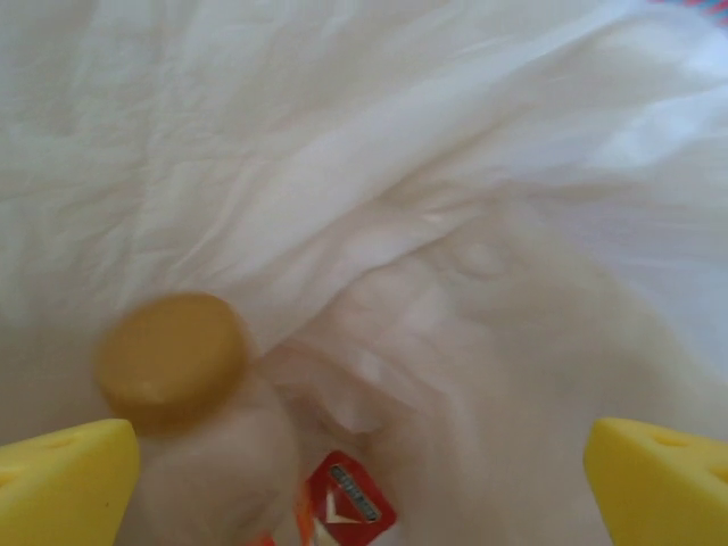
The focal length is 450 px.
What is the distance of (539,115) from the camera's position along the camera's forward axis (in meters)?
0.103

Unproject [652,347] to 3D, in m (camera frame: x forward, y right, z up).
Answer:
(0.127, 0.085, -0.021)

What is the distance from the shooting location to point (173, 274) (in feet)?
0.504

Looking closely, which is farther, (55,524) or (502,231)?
(502,231)

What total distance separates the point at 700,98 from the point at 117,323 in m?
0.179

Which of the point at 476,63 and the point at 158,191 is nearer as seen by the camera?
the point at 476,63

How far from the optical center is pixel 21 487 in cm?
6.5

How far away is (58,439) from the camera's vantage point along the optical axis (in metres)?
0.081

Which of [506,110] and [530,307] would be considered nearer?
[506,110]

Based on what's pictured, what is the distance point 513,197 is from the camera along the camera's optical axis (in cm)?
12.1

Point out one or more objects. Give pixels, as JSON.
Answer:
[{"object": "blurred orange-capped bottle", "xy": [171, 357]}]

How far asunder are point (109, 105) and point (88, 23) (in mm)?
19

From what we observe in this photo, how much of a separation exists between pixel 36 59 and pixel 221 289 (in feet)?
0.302

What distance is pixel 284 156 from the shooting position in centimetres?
12.1

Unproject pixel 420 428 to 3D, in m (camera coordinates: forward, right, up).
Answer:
(0.227, 0.032, -0.078)

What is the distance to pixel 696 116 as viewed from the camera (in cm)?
8.9

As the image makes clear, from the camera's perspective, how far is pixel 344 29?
95mm

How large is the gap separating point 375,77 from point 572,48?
0.139 feet
